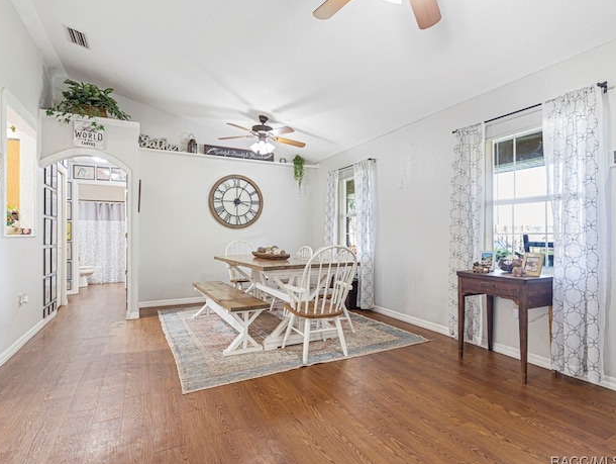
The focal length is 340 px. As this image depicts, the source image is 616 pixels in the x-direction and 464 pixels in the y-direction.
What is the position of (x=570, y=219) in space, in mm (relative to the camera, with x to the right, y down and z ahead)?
(1974, -91, 2507)

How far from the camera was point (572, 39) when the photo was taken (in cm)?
245

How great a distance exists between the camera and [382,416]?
1990mm

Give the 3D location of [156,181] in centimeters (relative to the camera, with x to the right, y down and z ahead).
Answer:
(-236, -78, 523)

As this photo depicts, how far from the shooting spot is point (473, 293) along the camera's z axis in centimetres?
289

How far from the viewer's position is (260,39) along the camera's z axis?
316 centimetres

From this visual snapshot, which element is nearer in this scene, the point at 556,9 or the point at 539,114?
the point at 556,9

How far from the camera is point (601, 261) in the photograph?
238 cm

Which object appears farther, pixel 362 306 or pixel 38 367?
pixel 362 306

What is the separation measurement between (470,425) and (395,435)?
0.46 metres

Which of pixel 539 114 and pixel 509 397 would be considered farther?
pixel 539 114

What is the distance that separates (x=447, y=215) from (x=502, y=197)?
0.57 m

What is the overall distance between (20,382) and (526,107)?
456 cm

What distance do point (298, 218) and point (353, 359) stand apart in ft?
12.3

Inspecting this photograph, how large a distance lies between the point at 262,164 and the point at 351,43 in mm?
3366

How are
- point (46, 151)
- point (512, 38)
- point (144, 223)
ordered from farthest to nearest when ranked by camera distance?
point (144, 223) → point (46, 151) → point (512, 38)

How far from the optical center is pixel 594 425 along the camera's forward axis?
189 cm

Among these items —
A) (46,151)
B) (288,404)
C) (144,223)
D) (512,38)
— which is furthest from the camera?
(144,223)

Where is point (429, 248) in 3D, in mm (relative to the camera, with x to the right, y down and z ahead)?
(1410, 188, 3867)

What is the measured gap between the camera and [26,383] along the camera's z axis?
2432 millimetres

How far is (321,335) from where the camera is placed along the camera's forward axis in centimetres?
345

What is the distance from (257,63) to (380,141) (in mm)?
2001

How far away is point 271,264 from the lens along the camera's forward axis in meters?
3.16
